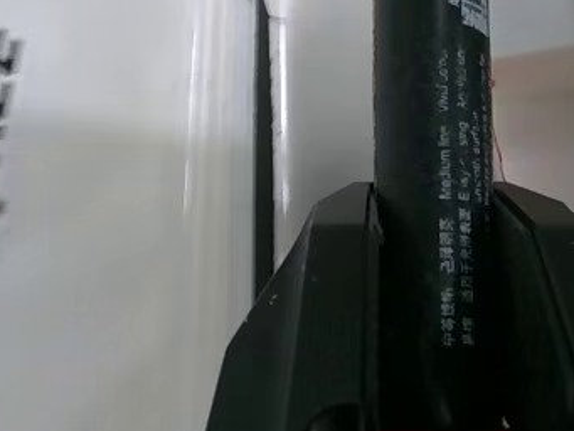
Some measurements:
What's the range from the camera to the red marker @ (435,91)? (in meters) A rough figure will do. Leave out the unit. 0.09
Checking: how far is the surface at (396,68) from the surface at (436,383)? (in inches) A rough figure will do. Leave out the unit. 2
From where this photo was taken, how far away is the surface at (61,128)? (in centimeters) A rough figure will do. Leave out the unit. 11
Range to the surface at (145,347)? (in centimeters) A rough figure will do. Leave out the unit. 11
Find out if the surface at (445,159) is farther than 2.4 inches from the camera Yes
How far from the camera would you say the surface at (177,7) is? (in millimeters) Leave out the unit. 140
